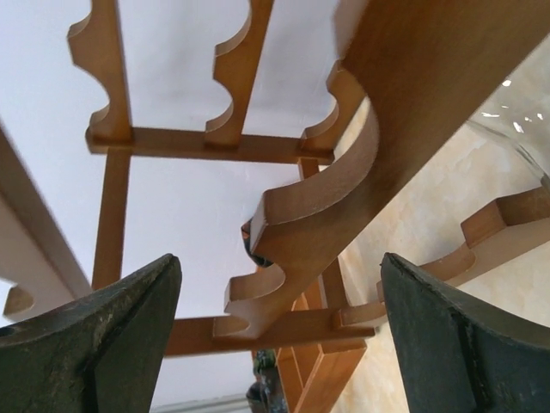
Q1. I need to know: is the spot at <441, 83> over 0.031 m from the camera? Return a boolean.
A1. true

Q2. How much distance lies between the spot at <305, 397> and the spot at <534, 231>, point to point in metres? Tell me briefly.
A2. Around 0.339 m, point to point.

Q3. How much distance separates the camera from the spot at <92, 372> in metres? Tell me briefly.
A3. The depth is 0.081 m.

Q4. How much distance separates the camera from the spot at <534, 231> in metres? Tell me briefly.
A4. Depth: 0.165 m.

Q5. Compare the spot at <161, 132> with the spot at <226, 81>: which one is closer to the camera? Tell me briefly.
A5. The nearer one is the spot at <226, 81>.

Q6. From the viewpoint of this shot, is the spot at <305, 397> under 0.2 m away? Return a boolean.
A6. false

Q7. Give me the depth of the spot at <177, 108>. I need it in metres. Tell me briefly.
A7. Close to 0.456 m.

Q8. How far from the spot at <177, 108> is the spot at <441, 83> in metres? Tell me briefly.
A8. It's about 0.422 m.

